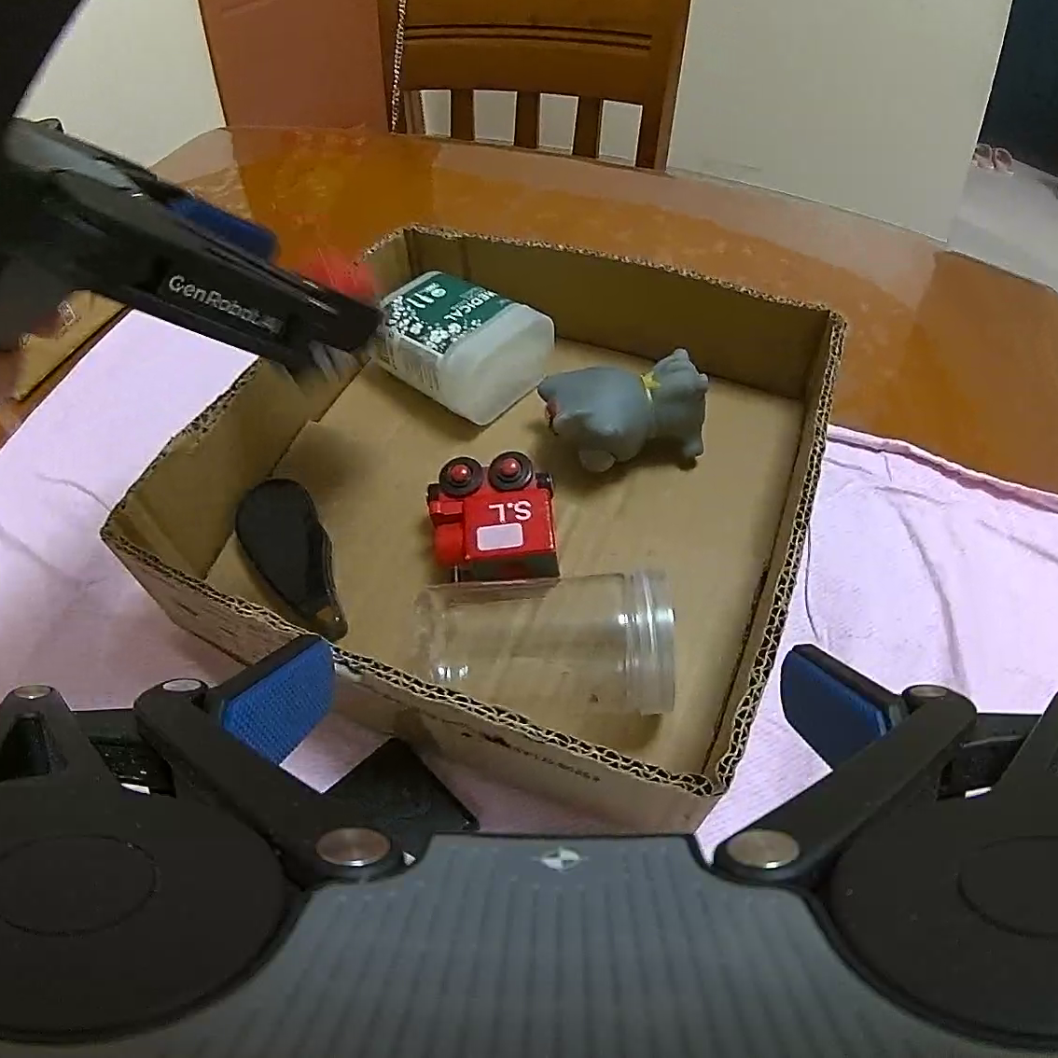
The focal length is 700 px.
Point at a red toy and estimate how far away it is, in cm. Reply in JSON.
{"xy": [492, 516], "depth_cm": 27.5}
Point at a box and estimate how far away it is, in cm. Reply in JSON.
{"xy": [725, 524], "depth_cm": 30.9}
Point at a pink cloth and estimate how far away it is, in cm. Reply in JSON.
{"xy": [1000, 592], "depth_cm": 29.3}
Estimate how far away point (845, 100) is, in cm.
162.0
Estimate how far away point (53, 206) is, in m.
0.121
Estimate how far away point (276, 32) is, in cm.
143.7
